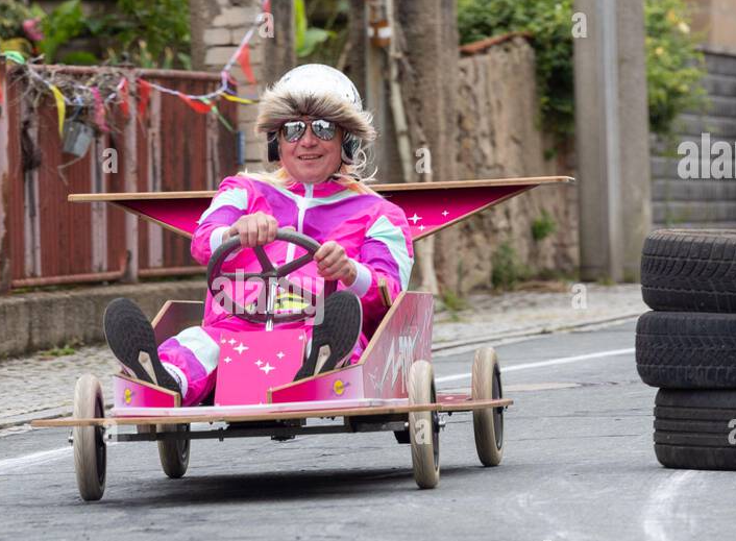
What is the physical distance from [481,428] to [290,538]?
198 cm

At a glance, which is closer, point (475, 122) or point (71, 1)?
point (475, 122)

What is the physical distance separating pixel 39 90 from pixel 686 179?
9.13 m

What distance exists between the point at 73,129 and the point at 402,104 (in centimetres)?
357

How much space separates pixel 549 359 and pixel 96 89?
4.13m

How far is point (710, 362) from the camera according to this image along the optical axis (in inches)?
393

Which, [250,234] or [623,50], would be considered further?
[623,50]

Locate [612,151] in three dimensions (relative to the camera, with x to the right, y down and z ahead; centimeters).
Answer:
(203, -99, 2257)

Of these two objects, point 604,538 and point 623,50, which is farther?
point 623,50

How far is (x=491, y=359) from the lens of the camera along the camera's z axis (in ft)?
34.5

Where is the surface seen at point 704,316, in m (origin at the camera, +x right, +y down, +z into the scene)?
(1.24, 0.17, 10.02)

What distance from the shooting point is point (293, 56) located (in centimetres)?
2061

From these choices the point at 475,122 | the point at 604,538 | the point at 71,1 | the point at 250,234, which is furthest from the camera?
the point at 71,1

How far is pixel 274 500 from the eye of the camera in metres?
9.63

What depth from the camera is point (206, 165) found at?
20.1 metres

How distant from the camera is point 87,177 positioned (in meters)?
18.4

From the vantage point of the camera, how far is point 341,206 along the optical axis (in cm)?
1053

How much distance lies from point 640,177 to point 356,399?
44.0 feet

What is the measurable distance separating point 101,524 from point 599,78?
1398 cm

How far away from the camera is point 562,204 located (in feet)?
77.4

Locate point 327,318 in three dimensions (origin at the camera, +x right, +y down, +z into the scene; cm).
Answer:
(-15, 17, 974)

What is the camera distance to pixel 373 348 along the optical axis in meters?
9.80

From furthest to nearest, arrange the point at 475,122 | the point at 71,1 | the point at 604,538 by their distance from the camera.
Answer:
the point at 71,1 > the point at 475,122 > the point at 604,538
